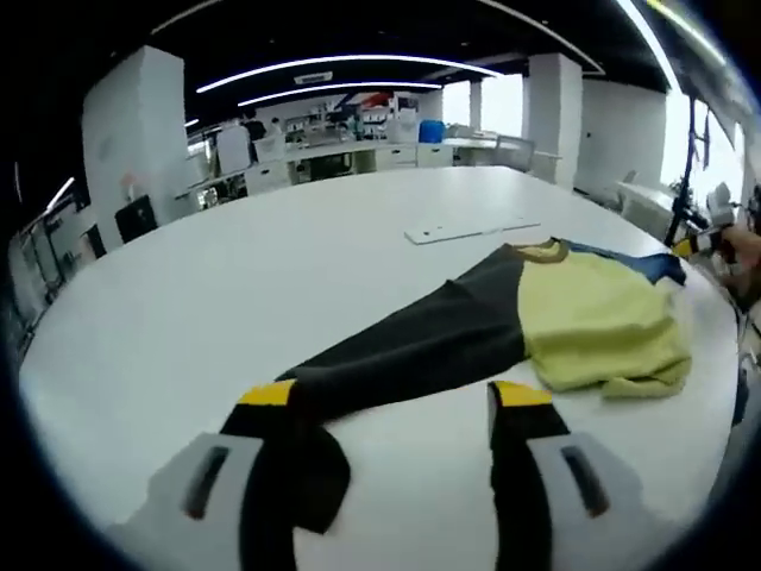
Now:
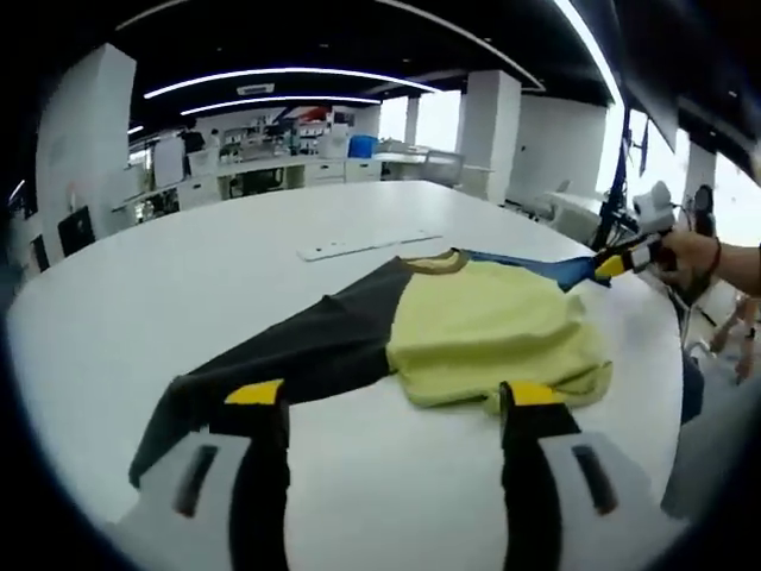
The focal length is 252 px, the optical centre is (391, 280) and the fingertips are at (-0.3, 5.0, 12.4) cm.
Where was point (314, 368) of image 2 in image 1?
[446, 358]
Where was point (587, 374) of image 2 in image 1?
[674, 366]
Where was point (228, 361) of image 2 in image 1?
[349, 351]
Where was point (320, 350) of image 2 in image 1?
[450, 340]
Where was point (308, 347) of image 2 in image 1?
[443, 334]
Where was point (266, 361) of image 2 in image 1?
[401, 350]
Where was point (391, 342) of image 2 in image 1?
[524, 328]
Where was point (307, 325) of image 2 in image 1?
[431, 311]
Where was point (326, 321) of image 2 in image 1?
[449, 308]
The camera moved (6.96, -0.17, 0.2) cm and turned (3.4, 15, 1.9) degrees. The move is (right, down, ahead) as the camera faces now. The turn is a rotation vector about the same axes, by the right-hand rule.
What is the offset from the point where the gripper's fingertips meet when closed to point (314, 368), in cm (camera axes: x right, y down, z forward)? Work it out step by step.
Same point in image 1: (446, 358)
Lens distortion: too large to triangulate
Depth ≈ 20.8 cm
Right of the camera ≈ -6.9 cm
Down from the camera ≈ 7.8 cm
Offset = (right, down, depth) - fingertips = (-6.9, 7.8, 20.8) - (-0.3, 5.0, 12.4) = (-6.6, 2.8, 8.4) cm
Between the fingers? no
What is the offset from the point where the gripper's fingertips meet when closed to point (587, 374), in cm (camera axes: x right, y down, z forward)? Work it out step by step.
Same point in image 1: (674, 366)
Lens distortion: too large to triangulate
Depth ≈ 18.5 cm
Right of the camera ≈ 20.1 cm
Down from the camera ≈ 9.6 cm
Offset = (right, down, depth) - fingertips = (20.1, 9.6, 18.5) - (-0.3, 5.0, 12.4) = (20.4, 4.6, 6.1) cm
Between the fingers? no
